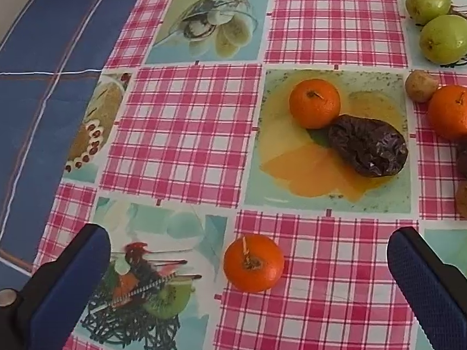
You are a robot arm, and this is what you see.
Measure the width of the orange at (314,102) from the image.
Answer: Just about 0.035 metres.
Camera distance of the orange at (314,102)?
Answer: About 0.220 metres from the camera.
